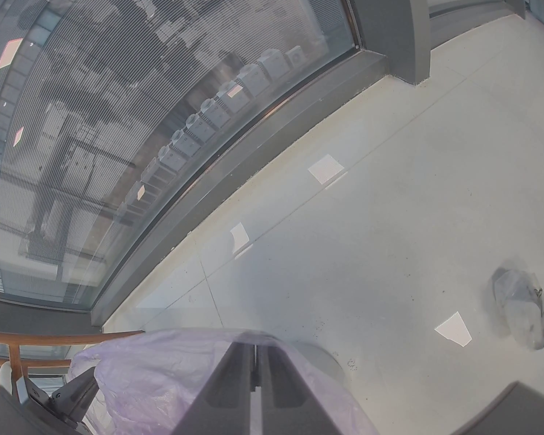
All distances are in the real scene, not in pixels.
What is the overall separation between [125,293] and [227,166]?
573 mm

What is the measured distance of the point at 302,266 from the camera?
0.307 meters

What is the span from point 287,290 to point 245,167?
0.870 ft

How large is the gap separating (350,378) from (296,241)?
0.239m

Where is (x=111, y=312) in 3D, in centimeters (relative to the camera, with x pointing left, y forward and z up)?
(64.7, 54.0, -37.1)

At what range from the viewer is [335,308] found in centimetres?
26.2

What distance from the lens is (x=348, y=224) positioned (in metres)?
0.300

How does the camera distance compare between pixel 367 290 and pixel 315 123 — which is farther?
pixel 315 123

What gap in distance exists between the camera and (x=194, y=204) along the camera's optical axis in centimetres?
41.5

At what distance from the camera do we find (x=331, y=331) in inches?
9.88

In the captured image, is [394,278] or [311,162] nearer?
[394,278]

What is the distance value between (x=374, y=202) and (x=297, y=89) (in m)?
0.294

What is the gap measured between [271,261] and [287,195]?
132 mm

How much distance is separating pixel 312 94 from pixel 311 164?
15.6 cm

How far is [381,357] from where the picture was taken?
0.207m

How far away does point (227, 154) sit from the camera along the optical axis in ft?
1.349

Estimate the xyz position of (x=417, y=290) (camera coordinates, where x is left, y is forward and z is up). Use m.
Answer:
(-0.211, 0.221, -0.098)

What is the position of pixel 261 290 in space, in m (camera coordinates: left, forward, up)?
(0.018, 0.322, -0.131)

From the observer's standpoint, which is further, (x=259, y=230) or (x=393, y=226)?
(x=259, y=230)

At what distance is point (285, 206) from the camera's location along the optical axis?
0.362 m

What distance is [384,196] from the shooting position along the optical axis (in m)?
0.288
